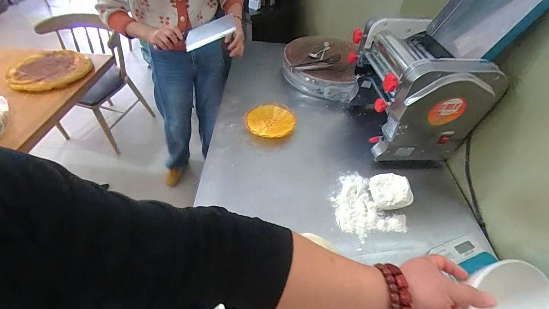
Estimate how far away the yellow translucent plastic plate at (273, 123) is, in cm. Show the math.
Edge pixels: (244, 121), (296, 121)
True size ≈ 18.8 cm
Size in pixels = 296 - 244 = 52 px
Focal length ≈ 270 px
Distance from the camera = focal length × true size / size in pixels = 270 × 18.8 / 52 = 97.6 cm
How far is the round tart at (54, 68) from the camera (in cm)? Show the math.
Edge pixels: (5, 80), (92, 60)
True size ≈ 36.2 cm
Size in pixels = √((92 - 5)² + (80 - 60)²) = 89 px
Distance from the camera = focal length × true size / size in pixels = 270 × 36.2 / 89 = 109.8 cm
